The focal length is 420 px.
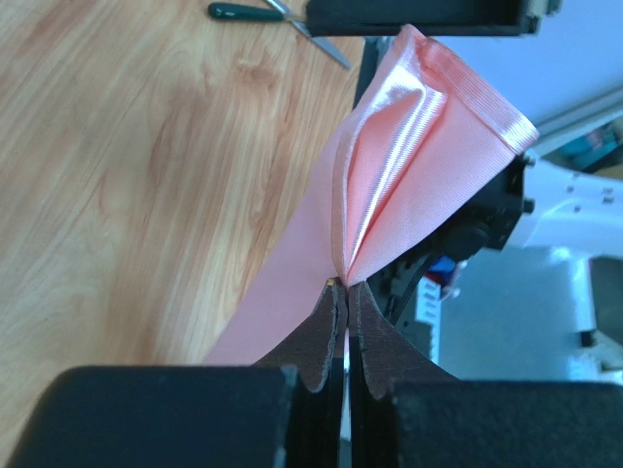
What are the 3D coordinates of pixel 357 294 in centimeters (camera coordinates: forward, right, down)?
(12.8, 1.4, 1.8)

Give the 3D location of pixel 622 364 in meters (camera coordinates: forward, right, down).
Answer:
(0.729, 0.580, 0.245)

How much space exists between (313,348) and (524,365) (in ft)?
1.86

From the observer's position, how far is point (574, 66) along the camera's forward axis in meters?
0.57

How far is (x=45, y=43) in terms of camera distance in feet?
0.97

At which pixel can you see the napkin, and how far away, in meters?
(396, 147), 0.133 meters

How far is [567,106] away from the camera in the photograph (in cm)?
62.4

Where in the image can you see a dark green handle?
(261,13)

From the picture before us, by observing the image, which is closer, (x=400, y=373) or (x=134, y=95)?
(x=400, y=373)

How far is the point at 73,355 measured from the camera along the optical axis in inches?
10.11

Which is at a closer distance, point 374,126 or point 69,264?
point 374,126

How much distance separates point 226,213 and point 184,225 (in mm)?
36

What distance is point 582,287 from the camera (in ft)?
2.46

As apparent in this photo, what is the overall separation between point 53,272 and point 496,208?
30.6 cm

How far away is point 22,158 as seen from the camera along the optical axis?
26.8cm

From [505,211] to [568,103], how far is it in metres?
0.43

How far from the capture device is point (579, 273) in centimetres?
75.7

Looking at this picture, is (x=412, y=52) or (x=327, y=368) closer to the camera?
(x=327, y=368)

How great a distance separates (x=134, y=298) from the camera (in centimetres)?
28.5
